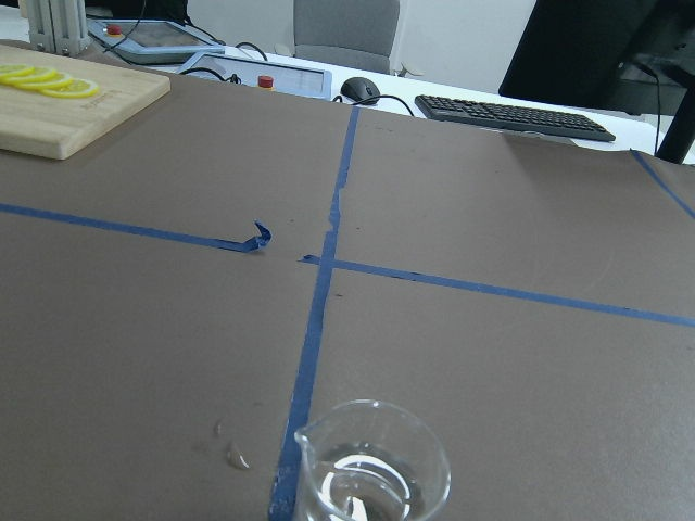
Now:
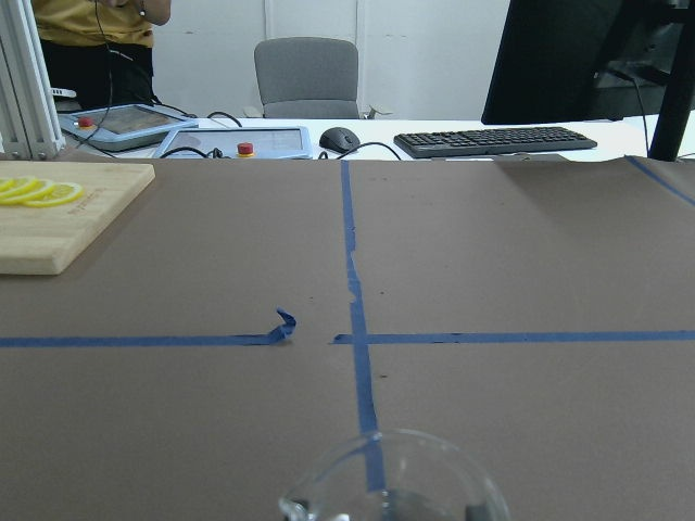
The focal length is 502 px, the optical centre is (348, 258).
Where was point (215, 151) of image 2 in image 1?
[234, 77]
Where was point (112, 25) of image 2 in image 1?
out of view
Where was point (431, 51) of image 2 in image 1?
[475, 19]
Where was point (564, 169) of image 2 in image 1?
[567, 152]
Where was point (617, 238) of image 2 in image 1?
[595, 221]
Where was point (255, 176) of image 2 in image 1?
[266, 106]
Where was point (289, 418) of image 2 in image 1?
[246, 312]
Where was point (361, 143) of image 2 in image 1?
[378, 95]
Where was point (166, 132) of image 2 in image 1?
[192, 54]
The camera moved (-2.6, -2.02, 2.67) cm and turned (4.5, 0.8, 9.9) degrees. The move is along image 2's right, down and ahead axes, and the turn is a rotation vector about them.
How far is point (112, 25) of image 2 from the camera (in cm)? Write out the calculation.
Same point in image 1: out of view, so can't triangulate
Estimated depth ≈ 152.9 cm
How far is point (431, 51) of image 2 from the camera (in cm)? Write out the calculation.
Same point in image 1: (475, 19)
Lens distortion: small
Corrected for the turn = (475, 19) rotated by (-4.5, -0.8, -9.9) degrees = (425, 49)
Shift in x = 425 - 431 = -6 px, too small to triangulate
Estimated depth ≈ 242.5 cm
